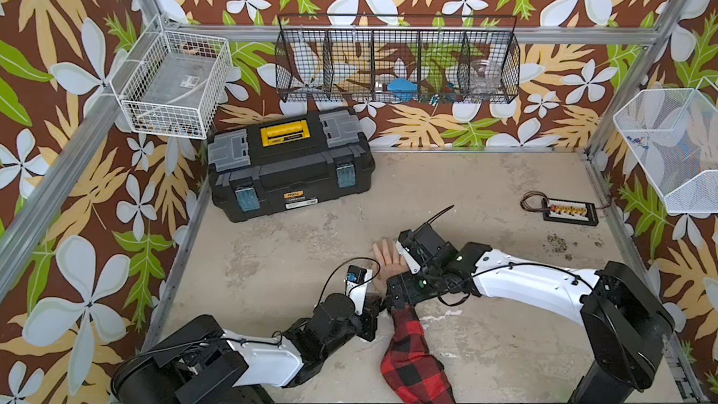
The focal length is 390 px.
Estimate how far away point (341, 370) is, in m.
0.832
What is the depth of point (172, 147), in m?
1.027
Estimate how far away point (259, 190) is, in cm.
96.7
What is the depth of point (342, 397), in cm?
80.6
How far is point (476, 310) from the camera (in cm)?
91.9
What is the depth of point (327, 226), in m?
1.057
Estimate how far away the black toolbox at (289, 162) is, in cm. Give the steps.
Real size ≈ 24.4 cm
Endpoints: (280, 117), (298, 206)
Apparent size = √((298 - 280)² + (206 - 117)²) = 91 px
Depth = focal length · real size / apparent size = 390 · 24.4 / 91 = 104.6 cm
